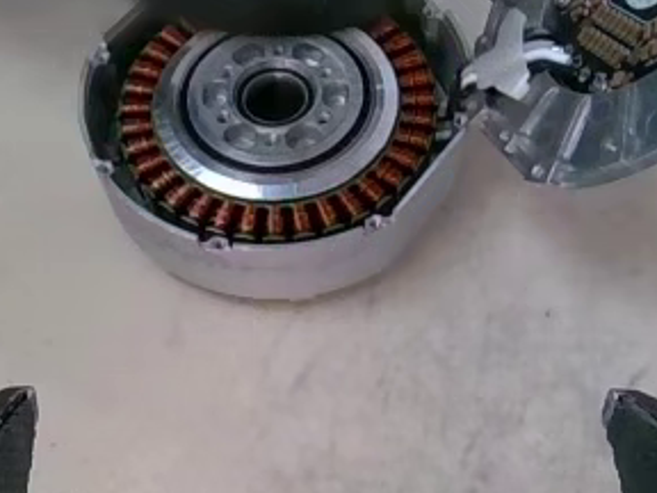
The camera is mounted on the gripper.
(1) Measure how far the surface at column 623, row 1 and the surface at column 261, row 176 are from each other.
(A) 4.4 centimetres (B) 15.1 centimetres (C) 2.4 centimetres (D) 8.2 centimetres
Solution: (D) 8.2 centimetres
(2) Identify the one closer to the camera: the surface at column 370, row 309 or the surface at column 334, row 10.
(A) the surface at column 370, row 309 (B) the surface at column 334, row 10
Solution: (B) the surface at column 334, row 10
(3) Estimate how far from the lens the surface at column 534, row 240 is.
(A) 21.8 centimetres (B) 10.8 centimetres
Solution: (A) 21.8 centimetres
(4) If I'm looking through this camera, how far away is the surface at column 261, row 176?
(A) 43.6 centimetres (B) 20.3 centimetres (C) 93.5 centimetres (D) 9.5 centimetres
Solution: (B) 20.3 centimetres
(5) Depth reading at the surface at column 455, row 240?
(A) 21.8 centimetres (B) 11.9 centimetres
Solution: (A) 21.8 centimetres
(6) Length of the straight line joining the surface at column 12, row 343 and the surface at column 534, row 240?
(A) 47.7 centimetres (B) 24.4 centimetres (C) 12.4 centimetres
Solution: (C) 12.4 centimetres
